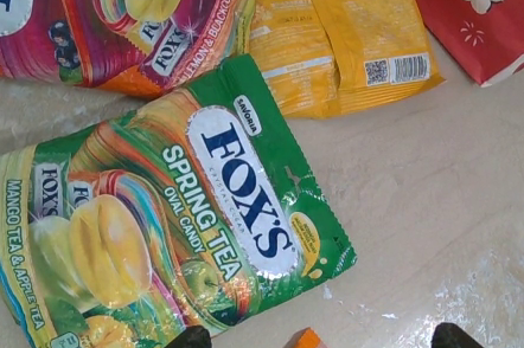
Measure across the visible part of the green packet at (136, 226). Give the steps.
Real size ≈ 16.1 cm
Opposite edges: (5, 297), (296, 141)
Size in the image = √((296 - 5)² + (297 - 141)²) = 330 px
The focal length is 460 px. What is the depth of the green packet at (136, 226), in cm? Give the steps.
Depth = focal length × real size / size in the image = 460 × 16.1 / 330 = 22.4 cm
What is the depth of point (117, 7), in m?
0.24
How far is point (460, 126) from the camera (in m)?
0.34
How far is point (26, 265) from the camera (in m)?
0.20
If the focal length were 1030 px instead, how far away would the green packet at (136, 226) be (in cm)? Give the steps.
Depth = focal length × real size / size in the image = 1030 × 16.1 / 330 = 50.3 cm
